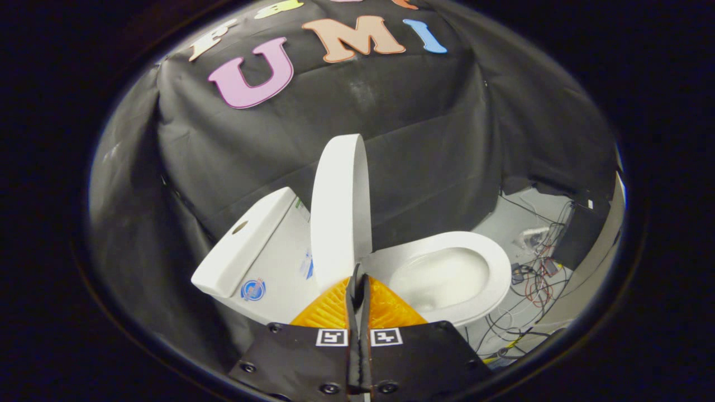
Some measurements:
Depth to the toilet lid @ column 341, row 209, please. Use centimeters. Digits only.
13.4

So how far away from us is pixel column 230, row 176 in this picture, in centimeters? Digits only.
52.8

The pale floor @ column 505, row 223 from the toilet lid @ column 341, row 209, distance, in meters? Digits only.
1.097

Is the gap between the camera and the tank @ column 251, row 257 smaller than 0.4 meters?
yes

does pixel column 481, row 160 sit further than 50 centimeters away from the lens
yes

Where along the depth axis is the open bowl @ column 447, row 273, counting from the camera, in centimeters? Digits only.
45.6

